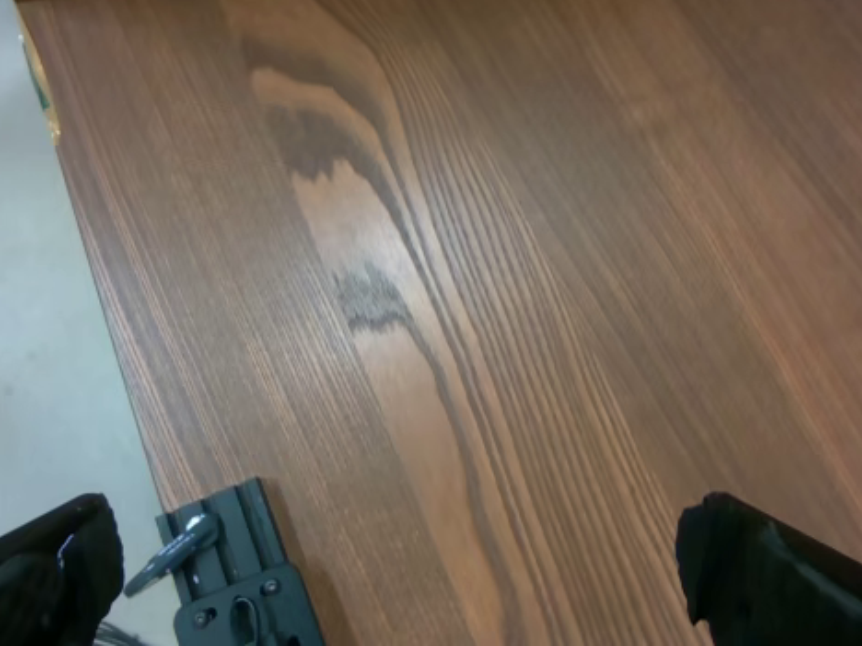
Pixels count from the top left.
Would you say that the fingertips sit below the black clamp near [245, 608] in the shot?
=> no
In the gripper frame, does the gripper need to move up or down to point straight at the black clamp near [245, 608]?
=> down
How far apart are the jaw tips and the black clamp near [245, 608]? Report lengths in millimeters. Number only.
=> 270
